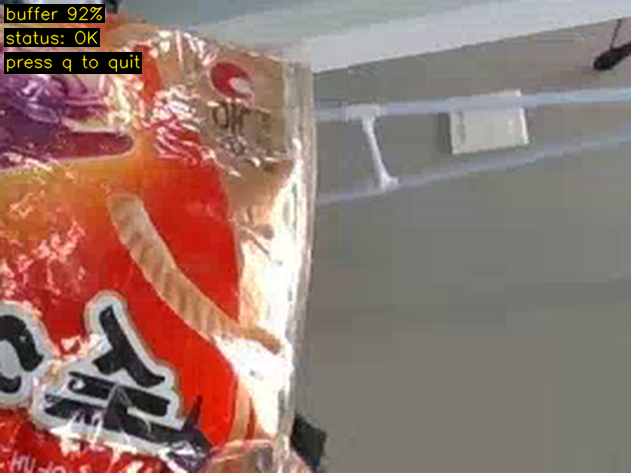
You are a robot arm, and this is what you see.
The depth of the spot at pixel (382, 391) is 5.3 ft.
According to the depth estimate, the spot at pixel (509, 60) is 5.6 ft from the camera.
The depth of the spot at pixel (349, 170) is 4.7 ft.
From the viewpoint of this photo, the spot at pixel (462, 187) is 4.8 ft away.
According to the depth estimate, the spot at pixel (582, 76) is 5.3 ft from the camera.
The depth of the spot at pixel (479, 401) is 5.4 ft.
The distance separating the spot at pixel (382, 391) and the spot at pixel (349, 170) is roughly 1.4 ft.
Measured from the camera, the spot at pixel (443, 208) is 4.8 ft away.
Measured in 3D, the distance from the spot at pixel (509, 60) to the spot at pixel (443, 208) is 1.3 ft.
